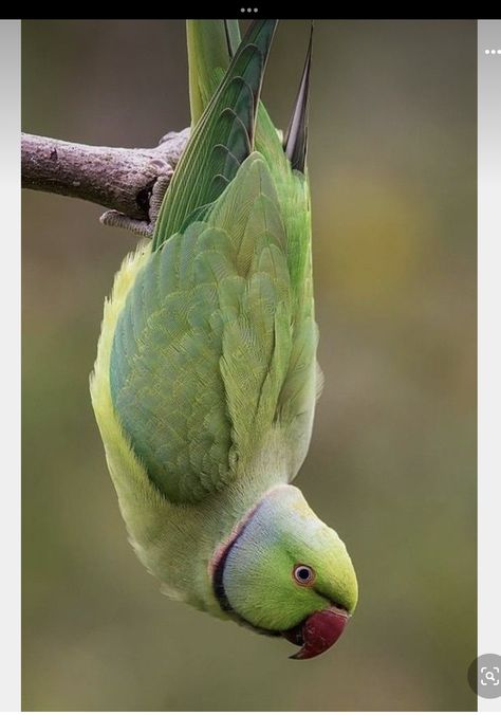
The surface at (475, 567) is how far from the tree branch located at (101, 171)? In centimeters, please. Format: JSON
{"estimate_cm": 19.6}
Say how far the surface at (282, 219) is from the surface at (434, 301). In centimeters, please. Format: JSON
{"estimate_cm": 8.1}
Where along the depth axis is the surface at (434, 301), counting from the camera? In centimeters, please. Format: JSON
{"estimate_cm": 51.8}
